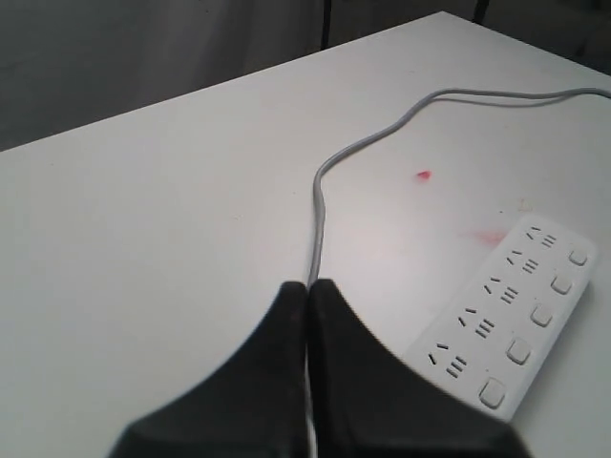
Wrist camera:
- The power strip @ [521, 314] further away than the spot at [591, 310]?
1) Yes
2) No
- 2
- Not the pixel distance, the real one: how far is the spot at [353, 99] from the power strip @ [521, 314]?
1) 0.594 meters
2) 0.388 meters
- 2
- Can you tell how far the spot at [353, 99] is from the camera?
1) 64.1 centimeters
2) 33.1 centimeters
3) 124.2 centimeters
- 1
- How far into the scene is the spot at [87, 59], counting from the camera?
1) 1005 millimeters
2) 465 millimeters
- 1
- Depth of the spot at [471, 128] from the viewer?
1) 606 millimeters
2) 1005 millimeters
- 1
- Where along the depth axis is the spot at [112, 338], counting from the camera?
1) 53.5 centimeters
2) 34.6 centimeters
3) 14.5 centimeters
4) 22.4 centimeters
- 2
